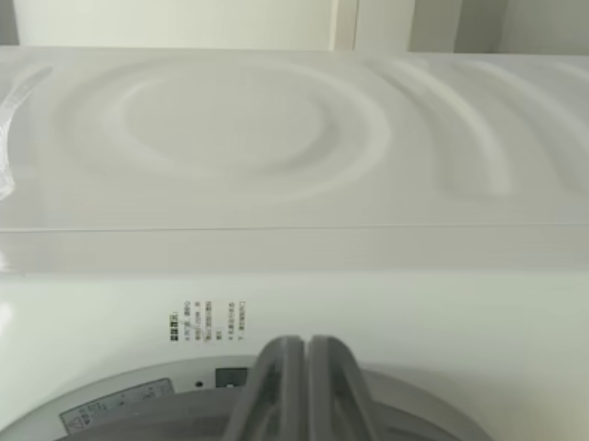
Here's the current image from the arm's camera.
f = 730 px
From the camera, how far is point [290, 74]? Give it in cm. 75.9
From the camera, how far is point [98, 14]? Give it in cm. 139.9
From the camera, how far is point [115, 91]? Give it in cm. 69.3
